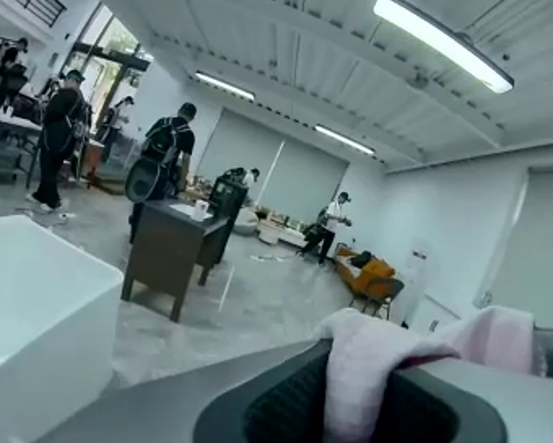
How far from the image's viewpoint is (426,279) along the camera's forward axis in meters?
2.954

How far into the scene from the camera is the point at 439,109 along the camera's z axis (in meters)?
2.476

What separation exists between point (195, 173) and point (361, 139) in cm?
332.2

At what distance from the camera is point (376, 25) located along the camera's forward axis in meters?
1.747

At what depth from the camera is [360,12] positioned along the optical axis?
169.3 cm

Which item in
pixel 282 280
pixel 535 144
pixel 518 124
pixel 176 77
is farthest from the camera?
pixel 176 77

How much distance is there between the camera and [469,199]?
263.8cm

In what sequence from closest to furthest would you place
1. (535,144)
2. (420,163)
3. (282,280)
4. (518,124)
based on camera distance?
(535,144), (518,124), (282,280), (420,163)

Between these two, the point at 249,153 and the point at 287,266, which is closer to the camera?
the point at 287,266

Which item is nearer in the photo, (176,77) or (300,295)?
(300,295)

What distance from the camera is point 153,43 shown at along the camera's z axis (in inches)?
146.59

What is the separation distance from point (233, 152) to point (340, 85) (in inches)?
99.34

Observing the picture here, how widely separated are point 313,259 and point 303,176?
1.806 m

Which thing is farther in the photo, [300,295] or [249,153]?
[249,153]

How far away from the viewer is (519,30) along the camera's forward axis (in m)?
0.912

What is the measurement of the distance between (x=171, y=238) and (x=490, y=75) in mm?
2532

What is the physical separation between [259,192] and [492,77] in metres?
4.216

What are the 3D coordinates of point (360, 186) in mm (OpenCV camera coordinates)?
(1612, -692, 4572)

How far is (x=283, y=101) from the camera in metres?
4.340

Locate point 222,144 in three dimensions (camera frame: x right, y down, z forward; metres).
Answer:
(-1.114, -1.518, 4.894)

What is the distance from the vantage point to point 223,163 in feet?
16.261

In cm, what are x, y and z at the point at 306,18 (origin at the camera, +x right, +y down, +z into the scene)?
(18.8, -198.7, 201.7)

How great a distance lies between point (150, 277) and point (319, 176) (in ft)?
12.266
